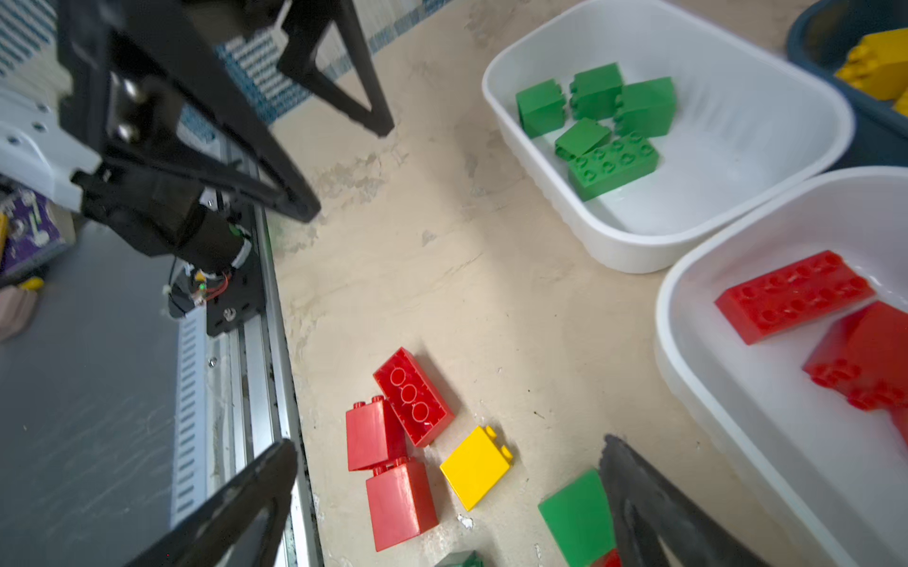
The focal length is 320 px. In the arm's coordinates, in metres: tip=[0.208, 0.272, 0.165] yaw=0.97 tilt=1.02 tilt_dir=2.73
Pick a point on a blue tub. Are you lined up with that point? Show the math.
Blue tub: at (818, 24)
Going straight down, the gripper lands at: (508, 467)
Offset right in the picture ≈ 0.254 m
Offset up in the picture ≈ 0.255 m
Picture right, in the arm's axes = (cos(yaw), sin(yaw)) = (cos(0.97), sin(0.97)) = (0.565, 0.825)
Picture up, in the arm's axes = (-sin(yaw), cos(yaw)) = (-0.825, 0.565)
Move = offset right · picture right + offset up · picture up = 0.254 · (0.565, 0.825) + 0.255 · (-0.825, 0.565) = (-0.067, 0.354) m
Goal = tip + move = (0.208, 0.272) + (-0.067, 0.354) = (0.141, 0.626) m
Distance to move = √((-0.067)² + 0.354²) = 0.360 m
Lined up (within 0.02 m)? 0.360 ≥ 0.02, so no
